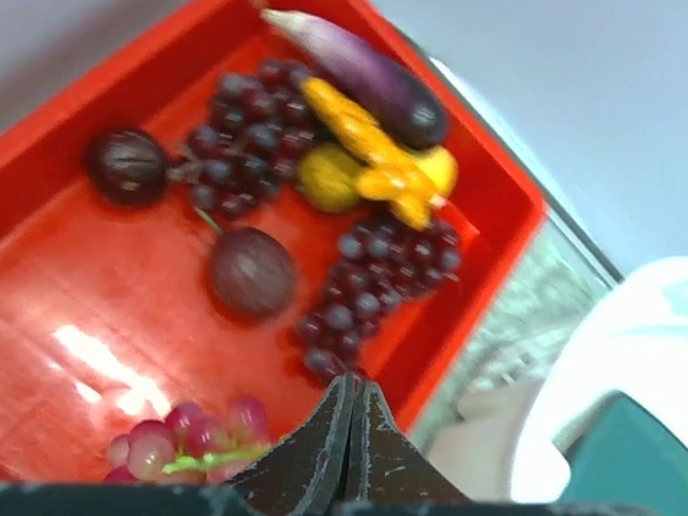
Please work out how wide the purple eggplant at (385, 87) is. In millimetres, please.
=> 36
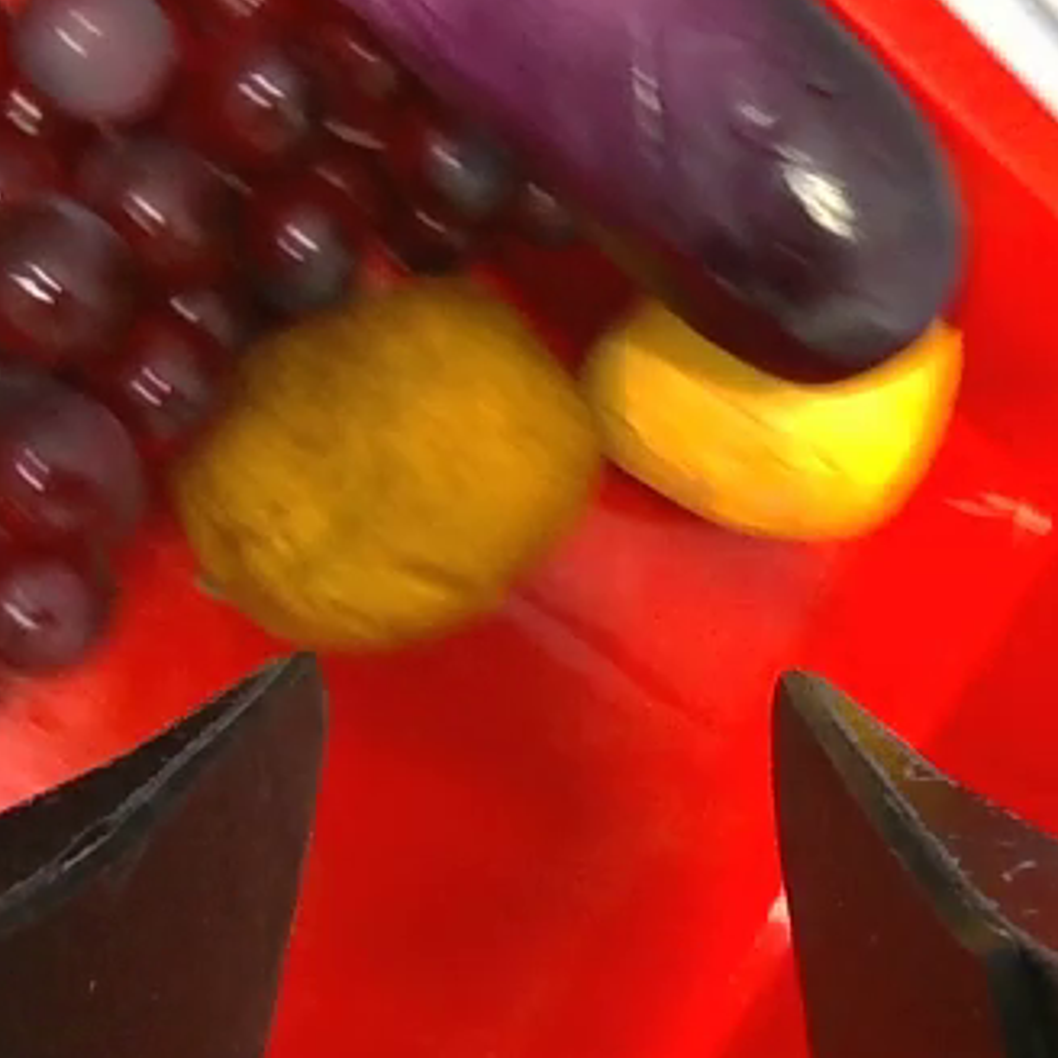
Please work out how wide the yellow fruit at (401, 453) is. In millimetres, please.
=> 65
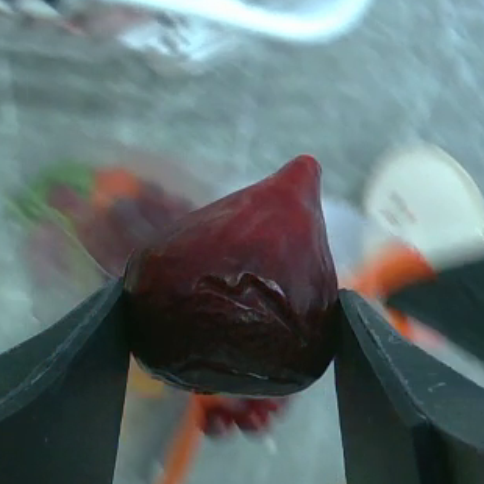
Please work out how wide the fruit at (230, 302) is. In millimetres, please.
=> 45
